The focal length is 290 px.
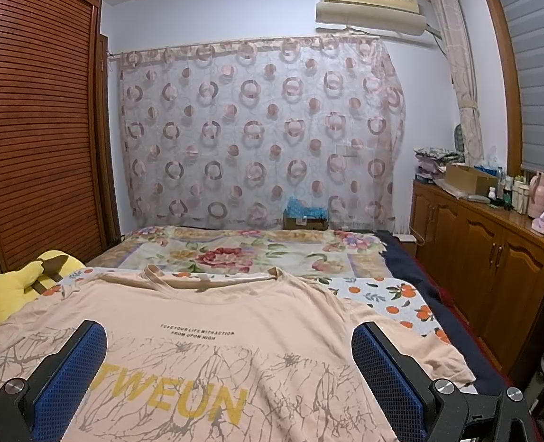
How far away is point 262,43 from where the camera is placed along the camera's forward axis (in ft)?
6.72

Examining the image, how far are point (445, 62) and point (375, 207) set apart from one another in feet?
4.53

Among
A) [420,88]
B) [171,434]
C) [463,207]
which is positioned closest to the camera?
[171,434]

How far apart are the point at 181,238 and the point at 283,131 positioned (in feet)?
3.88

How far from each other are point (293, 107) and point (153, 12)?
4.879 ft

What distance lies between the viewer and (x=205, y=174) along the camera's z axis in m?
2.27

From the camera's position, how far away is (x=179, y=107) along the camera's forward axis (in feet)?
7.10

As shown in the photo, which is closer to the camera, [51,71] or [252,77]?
[51,71]

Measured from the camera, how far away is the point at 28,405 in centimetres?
5.0

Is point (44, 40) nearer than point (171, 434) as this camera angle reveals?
No

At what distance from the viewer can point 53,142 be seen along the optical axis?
3.218 ft

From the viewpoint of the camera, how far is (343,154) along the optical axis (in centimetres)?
215.5

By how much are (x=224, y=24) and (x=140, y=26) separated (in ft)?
2.43

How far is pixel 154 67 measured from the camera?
6.822ft

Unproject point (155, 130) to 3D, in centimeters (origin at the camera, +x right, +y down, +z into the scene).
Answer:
(-89.5, -73.4, 221.7)

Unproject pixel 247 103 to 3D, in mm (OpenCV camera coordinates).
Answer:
(-155, -878, 2150)

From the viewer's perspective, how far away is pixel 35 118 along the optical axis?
843 millimetres

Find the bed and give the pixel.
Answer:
[397,292]
